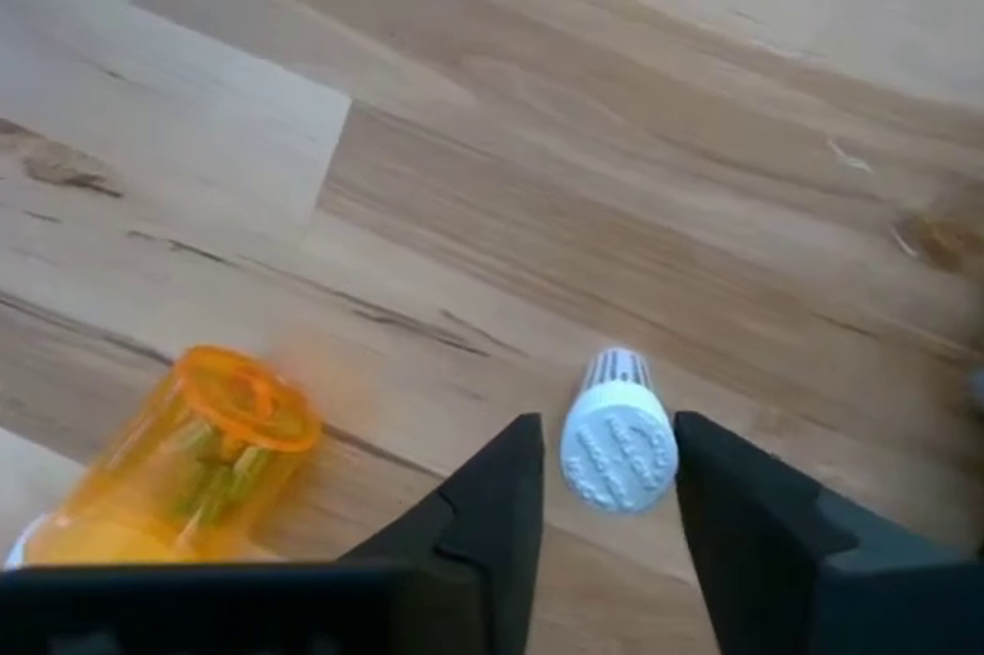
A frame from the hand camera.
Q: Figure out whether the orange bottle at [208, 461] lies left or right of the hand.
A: The answer is left.
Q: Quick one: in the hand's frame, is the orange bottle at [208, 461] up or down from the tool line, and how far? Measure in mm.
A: Go 30 mm down.
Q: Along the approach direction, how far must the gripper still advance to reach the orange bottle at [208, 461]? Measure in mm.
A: Still 39 mm.
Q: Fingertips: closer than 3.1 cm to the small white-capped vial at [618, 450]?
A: Yes
